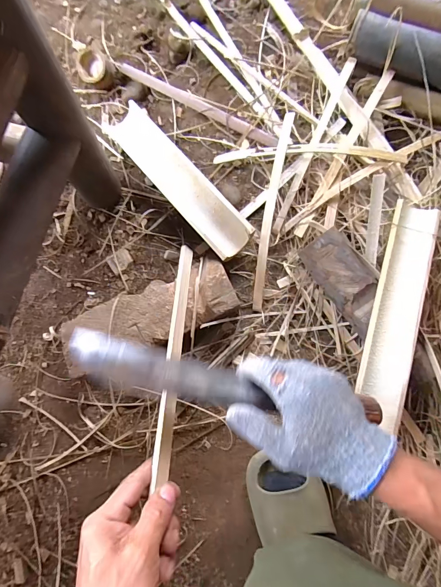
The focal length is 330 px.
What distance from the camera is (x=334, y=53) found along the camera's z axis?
26.71 inches

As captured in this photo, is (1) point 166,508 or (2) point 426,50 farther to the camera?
(2) point 426,50

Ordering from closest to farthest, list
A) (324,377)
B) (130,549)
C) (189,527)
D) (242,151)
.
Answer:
(130,549)
(324,377)
(189,527)
(242,151)

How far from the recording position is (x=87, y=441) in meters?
0.538

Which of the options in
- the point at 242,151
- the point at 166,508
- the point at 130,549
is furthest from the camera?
the point at 242,151

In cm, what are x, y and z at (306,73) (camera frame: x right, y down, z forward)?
(17.2, -43.8, 66.0)

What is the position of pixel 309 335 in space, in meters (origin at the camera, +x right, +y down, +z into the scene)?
(0.152, 0.072, 0.565)

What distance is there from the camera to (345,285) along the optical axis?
513 millimetres

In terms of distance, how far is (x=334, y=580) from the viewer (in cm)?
18.1

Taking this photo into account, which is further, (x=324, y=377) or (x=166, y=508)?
(x=324, y=377)

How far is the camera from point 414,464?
0.973 ft

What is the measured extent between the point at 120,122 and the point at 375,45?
0.474 metres

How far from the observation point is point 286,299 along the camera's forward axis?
57.3 centimetres

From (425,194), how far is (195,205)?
385 millimetres

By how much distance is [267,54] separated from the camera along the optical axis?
0.673 metres

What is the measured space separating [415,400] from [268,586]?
464 millimetres

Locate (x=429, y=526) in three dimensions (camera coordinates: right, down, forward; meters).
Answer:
(0.176, 0.197, 0.279)

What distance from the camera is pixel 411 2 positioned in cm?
54.0

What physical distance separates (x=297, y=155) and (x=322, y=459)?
49.7 centimetres

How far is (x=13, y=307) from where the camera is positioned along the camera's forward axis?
39.3 cm

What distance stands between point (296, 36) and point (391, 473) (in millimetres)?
741

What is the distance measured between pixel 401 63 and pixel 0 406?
892 mm

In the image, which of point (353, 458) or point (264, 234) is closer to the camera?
point (353, 458)
